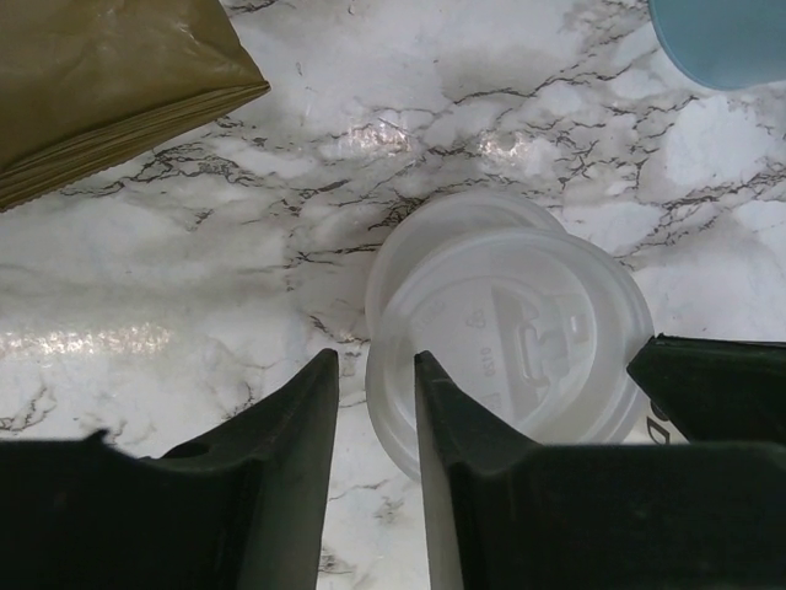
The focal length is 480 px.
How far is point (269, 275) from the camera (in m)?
0.199
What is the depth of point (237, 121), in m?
0.180
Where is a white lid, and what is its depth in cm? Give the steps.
Position in the image: (531, 316)
Opposite edges: (367, 370), (650, 318)
Span in the image = sqrt((650 - 367)**2 + (370 - 318)**2) = 288 px
True span ~ 9.2 cm
Depth = focal length * true span / span in the image = 480 * 9.2 / 288 = 15.3 cm
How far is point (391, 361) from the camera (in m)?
0.156
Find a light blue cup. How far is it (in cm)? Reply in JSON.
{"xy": [727, 43], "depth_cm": 19.5}
